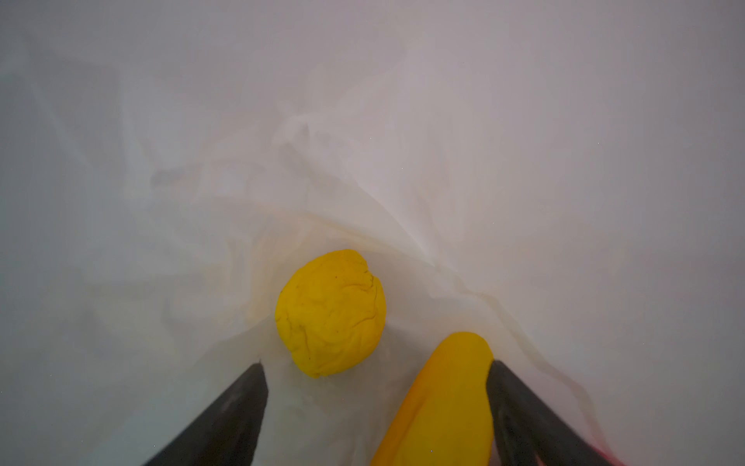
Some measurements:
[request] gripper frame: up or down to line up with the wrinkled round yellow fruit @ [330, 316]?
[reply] down
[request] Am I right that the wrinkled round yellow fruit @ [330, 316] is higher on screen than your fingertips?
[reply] yes
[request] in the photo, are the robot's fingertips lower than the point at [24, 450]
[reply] no
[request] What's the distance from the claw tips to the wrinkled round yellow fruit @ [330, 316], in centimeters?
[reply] 6.2 centimeters
